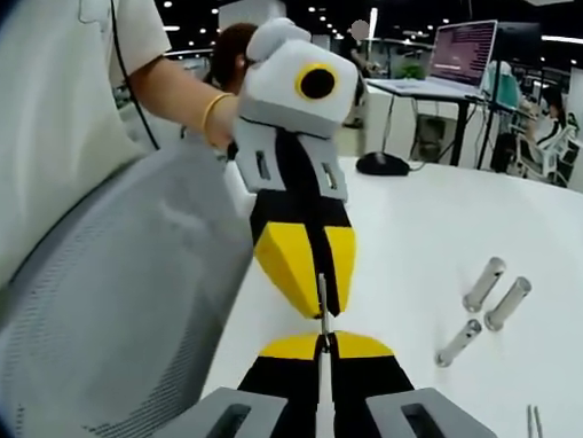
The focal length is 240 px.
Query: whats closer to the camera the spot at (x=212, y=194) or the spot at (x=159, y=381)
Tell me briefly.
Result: Going with the spot at (x=159, y=381).
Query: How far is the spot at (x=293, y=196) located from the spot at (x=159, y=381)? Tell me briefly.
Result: 23.7 cm or so.
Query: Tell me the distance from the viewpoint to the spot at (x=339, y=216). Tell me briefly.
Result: 13.8 cm or so.
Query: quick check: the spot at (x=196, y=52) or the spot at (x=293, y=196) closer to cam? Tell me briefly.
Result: The spot at (x=293, y=196), by the look of it.
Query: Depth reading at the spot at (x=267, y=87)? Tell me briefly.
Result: Estimated at 13.5 cm.
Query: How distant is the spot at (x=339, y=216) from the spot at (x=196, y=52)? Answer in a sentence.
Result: I'd say 506.8 cm.
